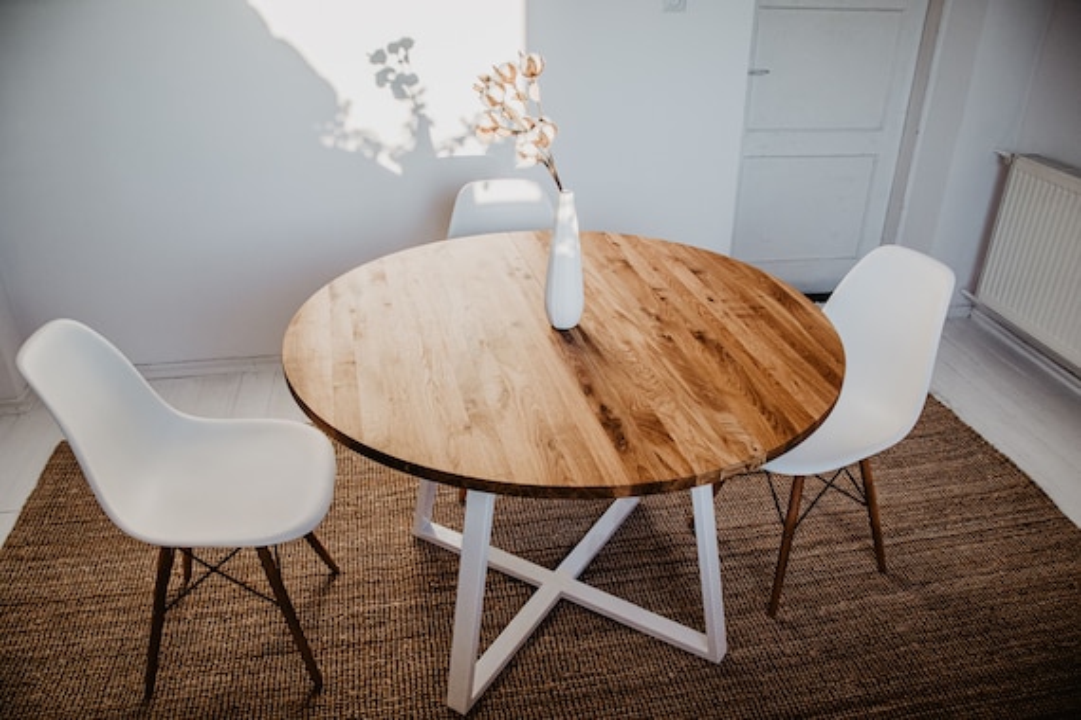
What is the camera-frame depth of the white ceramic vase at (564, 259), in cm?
185.4
